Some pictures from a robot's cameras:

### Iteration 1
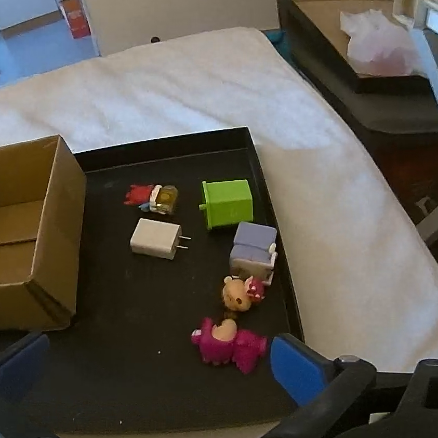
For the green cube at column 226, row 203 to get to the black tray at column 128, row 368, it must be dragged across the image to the left.
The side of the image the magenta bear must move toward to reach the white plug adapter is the left.
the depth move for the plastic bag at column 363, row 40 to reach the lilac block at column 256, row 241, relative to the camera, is closer

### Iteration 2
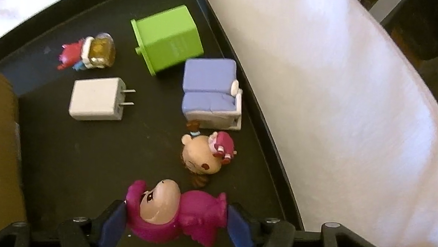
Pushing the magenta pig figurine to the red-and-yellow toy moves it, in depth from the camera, farther
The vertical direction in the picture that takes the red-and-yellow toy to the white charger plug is down.
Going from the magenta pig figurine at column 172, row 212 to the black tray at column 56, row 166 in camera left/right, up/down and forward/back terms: 107 mm left, 9 mm up and 111 mm forward.
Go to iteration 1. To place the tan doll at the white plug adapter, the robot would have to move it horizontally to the left in the image.
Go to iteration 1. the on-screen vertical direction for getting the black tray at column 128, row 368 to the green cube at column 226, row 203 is up
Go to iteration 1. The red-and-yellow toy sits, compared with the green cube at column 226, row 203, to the left in the photo.
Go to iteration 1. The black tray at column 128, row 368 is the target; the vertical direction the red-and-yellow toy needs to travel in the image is down.
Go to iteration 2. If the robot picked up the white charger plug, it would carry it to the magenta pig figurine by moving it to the right in the frame.
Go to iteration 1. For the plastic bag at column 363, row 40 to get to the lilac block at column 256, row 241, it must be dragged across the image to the left.
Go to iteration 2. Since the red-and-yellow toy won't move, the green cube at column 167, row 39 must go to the left in the image to meet it.
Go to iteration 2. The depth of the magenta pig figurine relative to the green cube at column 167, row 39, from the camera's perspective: closer.
